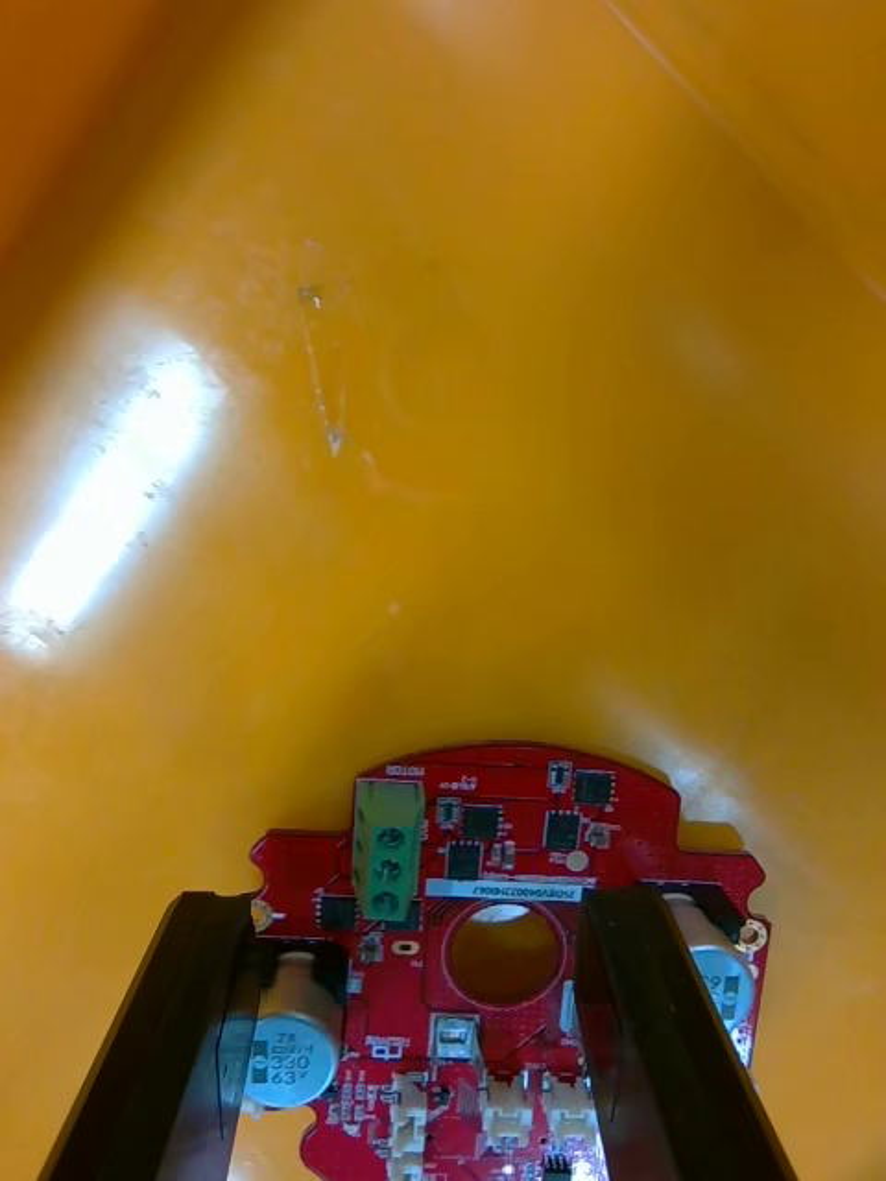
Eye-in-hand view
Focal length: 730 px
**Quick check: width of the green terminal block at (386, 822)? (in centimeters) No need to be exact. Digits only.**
1

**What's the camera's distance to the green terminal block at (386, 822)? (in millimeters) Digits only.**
117

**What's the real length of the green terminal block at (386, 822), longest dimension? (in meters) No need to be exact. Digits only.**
0.02

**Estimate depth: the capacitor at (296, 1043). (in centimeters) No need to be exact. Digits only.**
10

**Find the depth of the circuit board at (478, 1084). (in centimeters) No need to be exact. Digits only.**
12

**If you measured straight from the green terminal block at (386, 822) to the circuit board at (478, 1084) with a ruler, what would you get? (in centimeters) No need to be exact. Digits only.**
5

